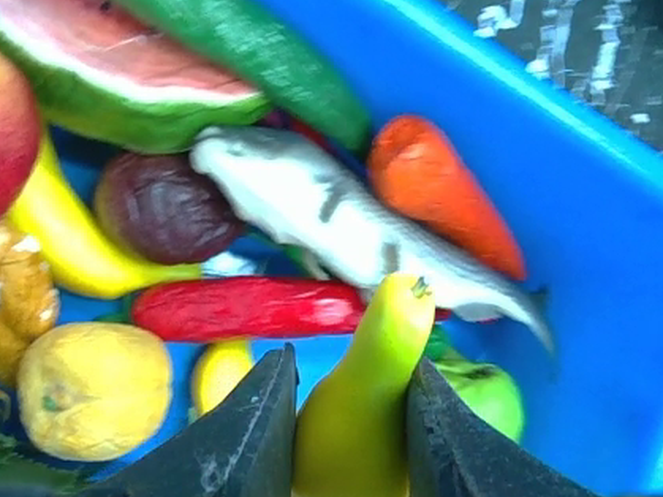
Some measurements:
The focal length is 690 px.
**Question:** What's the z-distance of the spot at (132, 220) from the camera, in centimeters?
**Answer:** 28.4

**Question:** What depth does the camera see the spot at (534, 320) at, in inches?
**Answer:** 13.4

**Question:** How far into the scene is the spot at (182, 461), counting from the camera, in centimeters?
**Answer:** 8.5

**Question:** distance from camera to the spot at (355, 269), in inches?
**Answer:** 11.3

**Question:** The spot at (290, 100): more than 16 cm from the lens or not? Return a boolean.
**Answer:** True

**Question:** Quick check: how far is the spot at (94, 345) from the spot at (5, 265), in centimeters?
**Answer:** 4.6

